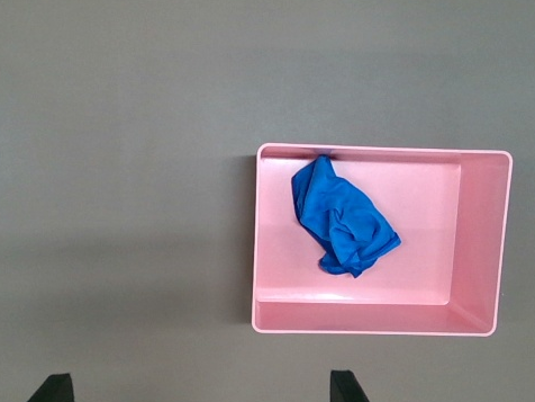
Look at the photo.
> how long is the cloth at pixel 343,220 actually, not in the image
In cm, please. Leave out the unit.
17.1
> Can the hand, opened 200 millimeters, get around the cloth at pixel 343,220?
yep
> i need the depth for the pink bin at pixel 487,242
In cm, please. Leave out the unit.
58.6
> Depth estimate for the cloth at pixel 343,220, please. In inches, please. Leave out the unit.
23.5
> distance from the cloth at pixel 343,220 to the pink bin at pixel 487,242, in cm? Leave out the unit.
19.7
